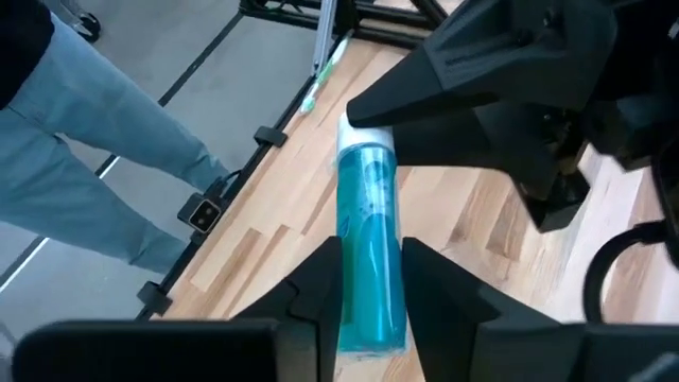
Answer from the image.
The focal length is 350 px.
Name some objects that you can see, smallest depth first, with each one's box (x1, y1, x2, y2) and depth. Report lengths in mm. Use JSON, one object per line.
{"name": "black clamp", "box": [137, 281, 173, 315], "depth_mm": 488}
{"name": "black metal frame", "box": [137, 0, 446, 320], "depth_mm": 493}
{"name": "black clamp", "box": [254, 126, 288, 147], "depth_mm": 578}
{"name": "green white toothbrush", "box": [299, 33, 351, 115], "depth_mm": 587}

